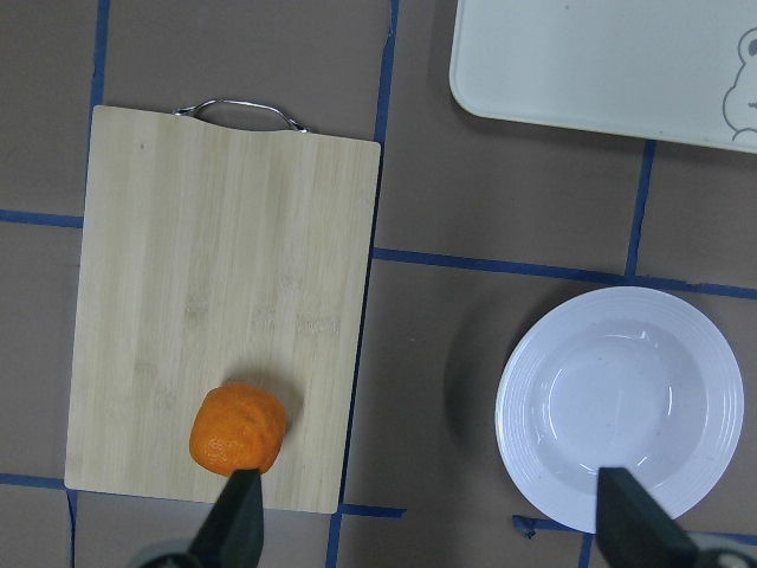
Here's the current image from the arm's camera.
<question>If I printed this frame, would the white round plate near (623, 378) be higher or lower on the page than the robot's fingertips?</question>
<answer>higher</answer>
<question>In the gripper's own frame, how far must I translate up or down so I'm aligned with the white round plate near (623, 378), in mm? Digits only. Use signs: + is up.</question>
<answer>-67</answer>
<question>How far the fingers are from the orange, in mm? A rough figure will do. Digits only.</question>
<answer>296</answer>
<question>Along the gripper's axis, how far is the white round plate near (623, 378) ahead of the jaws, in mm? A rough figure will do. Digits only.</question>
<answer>345</answer>
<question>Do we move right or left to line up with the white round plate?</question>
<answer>right</answer>
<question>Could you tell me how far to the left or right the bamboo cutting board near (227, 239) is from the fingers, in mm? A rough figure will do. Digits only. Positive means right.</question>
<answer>-147</answer>
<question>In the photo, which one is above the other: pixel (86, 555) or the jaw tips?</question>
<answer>the jaw tips</answer>
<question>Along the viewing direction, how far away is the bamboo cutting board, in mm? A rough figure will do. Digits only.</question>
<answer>470</answer>
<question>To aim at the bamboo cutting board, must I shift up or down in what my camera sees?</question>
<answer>up</answer>
